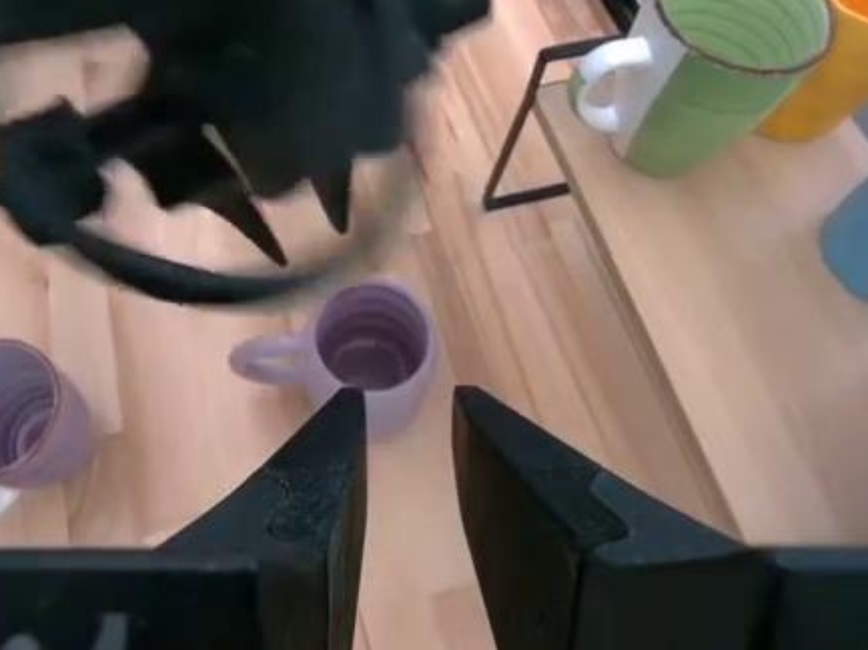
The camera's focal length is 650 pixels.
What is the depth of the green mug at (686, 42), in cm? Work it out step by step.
True size ≈ 8.6 cm
Edges: (642, 3), (768, 115)
Apparent size = √((768 - 642)² + (115 - 3)²) = 169 px
Depth = focal length · true size / apparent size = 650 · 8.6 / 169 = 33.1 cm
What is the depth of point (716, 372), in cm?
34.9
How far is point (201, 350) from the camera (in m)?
0.506
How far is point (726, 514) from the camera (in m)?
0.323
